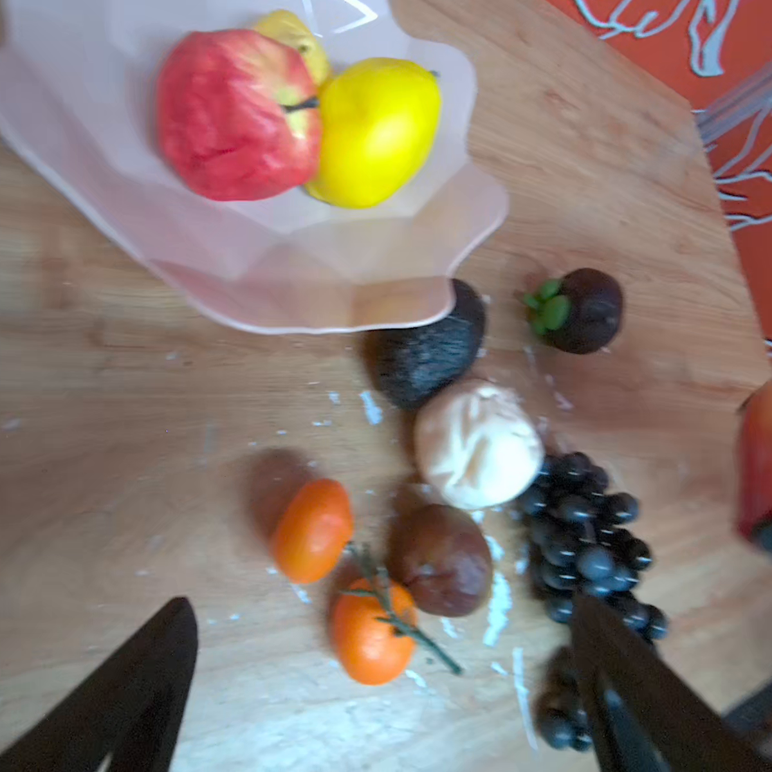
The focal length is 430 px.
- Does a 20cm forward stroke of the gripper carry the fingertips past the brown fruit @ (437, 545)?
= yes
- left or right: which way does the fruit bowl @ (287, 264) go to reach the dark avocado @ (429, 355)?
= right
- Going by the photo, to move the fruit bowl @ (287, 264) to where the brown fruit @ (437, 545) is, would you go right or left?
= right
- In the image, is the fruit bowl @ (287, 264) down or up with respect to the brown fruit @ (437, 545)?
= up
- The dark avocado @ (429, 355) stays where it is. Does the brown fruit @ (437, 545) need to move up or down in the image to get there?
= up
